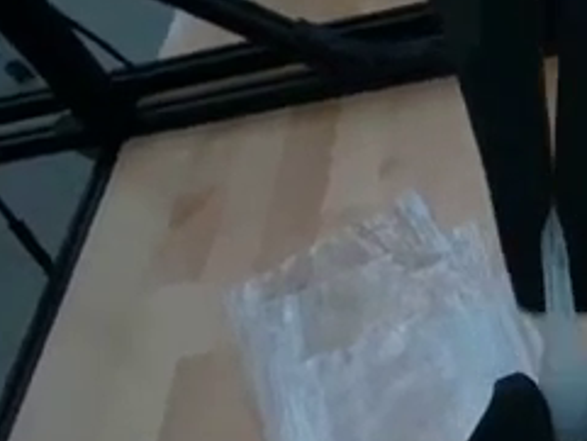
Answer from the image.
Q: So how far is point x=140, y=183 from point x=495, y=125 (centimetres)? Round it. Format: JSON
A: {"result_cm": 60}
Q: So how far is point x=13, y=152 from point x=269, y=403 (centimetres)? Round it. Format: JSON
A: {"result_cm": 40}
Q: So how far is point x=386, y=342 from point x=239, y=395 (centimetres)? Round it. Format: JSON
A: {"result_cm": 10}
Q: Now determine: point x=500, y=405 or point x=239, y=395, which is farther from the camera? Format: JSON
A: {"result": "point x=239, y=395"}
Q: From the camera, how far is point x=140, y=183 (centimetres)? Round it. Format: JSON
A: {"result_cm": 69}
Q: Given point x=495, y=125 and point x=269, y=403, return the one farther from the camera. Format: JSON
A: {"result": "point x=269, y=403"}
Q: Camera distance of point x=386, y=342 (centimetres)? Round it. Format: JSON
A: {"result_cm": 48}
